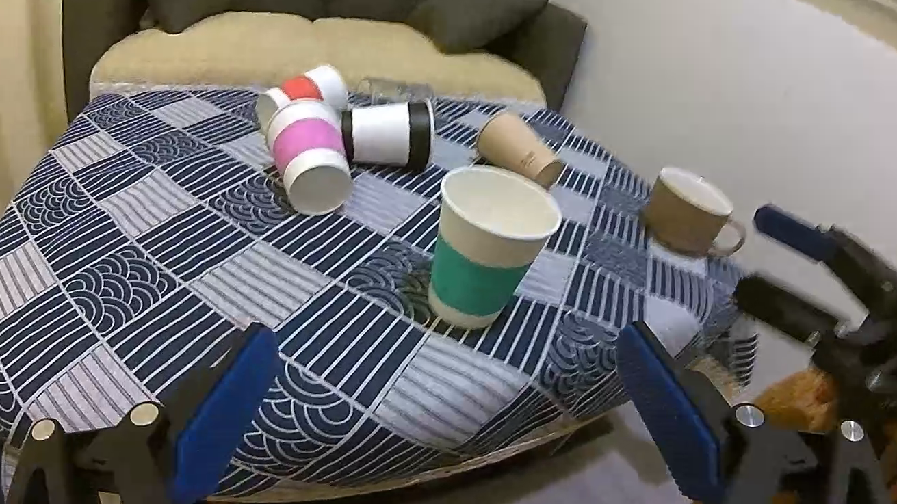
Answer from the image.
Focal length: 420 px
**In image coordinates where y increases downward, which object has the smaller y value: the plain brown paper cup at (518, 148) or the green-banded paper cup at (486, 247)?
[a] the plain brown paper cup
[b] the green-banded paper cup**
a

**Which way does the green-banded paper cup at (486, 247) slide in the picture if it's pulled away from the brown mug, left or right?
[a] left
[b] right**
a

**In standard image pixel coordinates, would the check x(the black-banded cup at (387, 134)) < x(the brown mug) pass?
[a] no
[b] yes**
b

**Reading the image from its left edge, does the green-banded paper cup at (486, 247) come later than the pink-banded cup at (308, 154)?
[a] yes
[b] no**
a

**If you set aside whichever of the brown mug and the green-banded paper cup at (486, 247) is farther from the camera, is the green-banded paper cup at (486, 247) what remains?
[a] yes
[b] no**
a

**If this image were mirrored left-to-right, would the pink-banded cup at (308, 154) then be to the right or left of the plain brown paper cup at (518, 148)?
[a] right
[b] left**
a

